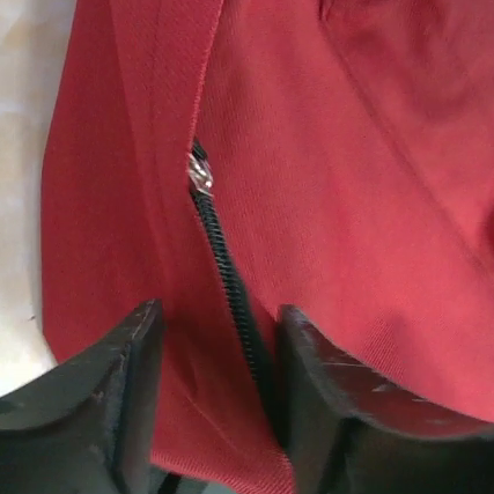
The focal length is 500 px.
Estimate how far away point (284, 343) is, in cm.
12.1
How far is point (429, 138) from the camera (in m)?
0.24
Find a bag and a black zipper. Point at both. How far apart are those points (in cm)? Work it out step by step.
Bag: at (366, 89), depth: about 20.9 cm
Black zipper: at (257, 355), depth: about 12.4 cm
Gap across the image: about 10.8 cm
Depth gap = 20.9 - 12.4 = 8.5 cm
Distance = sqrt(gap across the image^2 + depth gap^2) = sqrt(10.8^2 + 8.5^2) = 13.7 cm
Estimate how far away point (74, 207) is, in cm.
16.9
